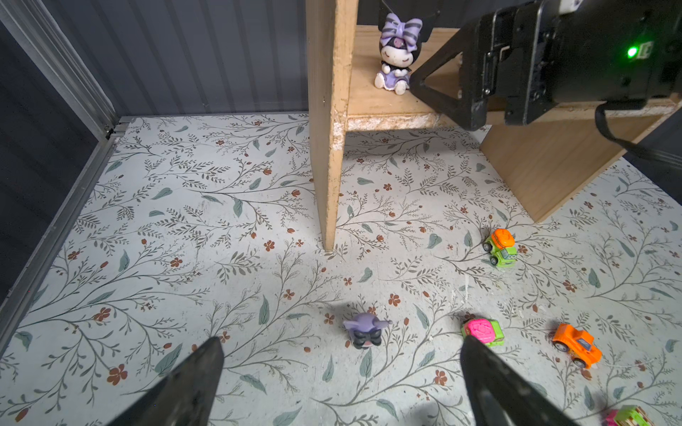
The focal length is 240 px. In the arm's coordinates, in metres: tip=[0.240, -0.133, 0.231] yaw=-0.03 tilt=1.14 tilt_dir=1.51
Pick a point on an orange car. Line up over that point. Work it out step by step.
Orange car: at (572, 340)
Where the gripper would land: (326, 395)
Error right in the picture ≈ 0.306 m
Error up in the picture ≈ 0.048 m
Picture right, in the arm's axes = (cos(yaw), sin(yaw)) = (cos(-0.03), sin(-0.03)) = (1.000, -0.030)
Picture up, in the arm's axes = (-sin(yaw), cos(yaw)) = (0.030, 1.000)
Move = error right * picture right + error up * picture up = 0.306 * (1.000, -0.030) + 0.048 * (0.030, 1.000) = (0.307, 0.039) m
Goal = tip + move = (0.240, -0.133) + (0.307, 0.039) = (0.547, -0.094) m
Distance to move = sqrt(0.307^2 + 0.039^2) = 0.309 m
Lined up already (within 0.02 m)? 0.309 >= 0.02, so no
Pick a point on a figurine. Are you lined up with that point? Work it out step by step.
Figurine: at (366, 326)
Where the gripper would land: (326, 395)
Error right in the picture ≈ 0.040 m
Error up in the picture ≈ 0.054 m
Picture right, in the arm's axes = (cos(yaw), sin(yaw)) = (cos(-0.03), sin(-0.03)) = (1.000, -0.030)
Picture up, in the arm's axes = (-sin(yaw), cos(yaw)) = (0.030, 1.000)
Move = error right * picture right + error up * picture up = 0.040 * (1.000, -0.030) + 0.054 * (0.030, 1.000) = (0.042, 0.053) m
Goal = tip + move = (0.240, -0.133) + (0.042, 0.053) = (0.282, -0.080) m
Distance to move = sqrt(0.042^2 + 0.053^2) = 0.068 m
Lined up (within 0.02 m)? 0.068 >= 0.02, so no
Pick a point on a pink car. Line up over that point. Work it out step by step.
Pink car: at (486, 330)
Where the gripper would land: (326, 395)
Error right in the picture ≈ 0.189 m
Error up in the picture ≈ 0.055 m
Picture right, in the arm's axes = (cos(yaw), sin(yaw)) = (cos(-0.03), sin(-0.03)) = (1.000, -0.030)
Picture up, in the arm's axes = (-sin(yaw), cos(yaw)) = (0.030, 1.000)
Move = error right * picture right + error up * picture up = 0.189 * (1.000, -0.030) + 0.055 * (0.030, 1.000) = (0.191, 0.049) m
Goal = tip + move = (0.240, -0.133) + (0.191, 0.049) = (0.431, -0.084) m
Distance to move = sqrt(0.191^2 + 0.049^2) = 0.197 m
Lined up already (within 0.02 m)? 0.197 >= 0.02, so no
